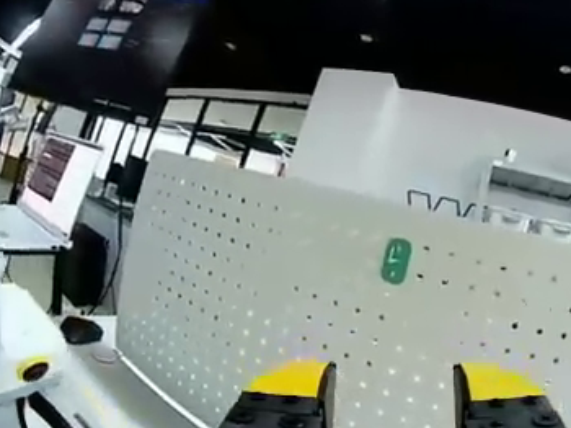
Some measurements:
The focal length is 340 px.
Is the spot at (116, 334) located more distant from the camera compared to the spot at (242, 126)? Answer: Nope.
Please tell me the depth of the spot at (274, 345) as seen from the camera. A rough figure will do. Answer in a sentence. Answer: The estimated depth of the spot at (274, 345) from the camera is 15 inches.
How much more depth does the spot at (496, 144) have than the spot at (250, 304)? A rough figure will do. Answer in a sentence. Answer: How much farther the spot at (496, 144) is than the spot at (250, 304) from the camera: 81 inches.
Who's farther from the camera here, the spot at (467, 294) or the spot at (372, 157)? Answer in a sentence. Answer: Of the spot at (467, 294) and the spot at (372, 157), the one sitting further away is the spot at (372, 157).
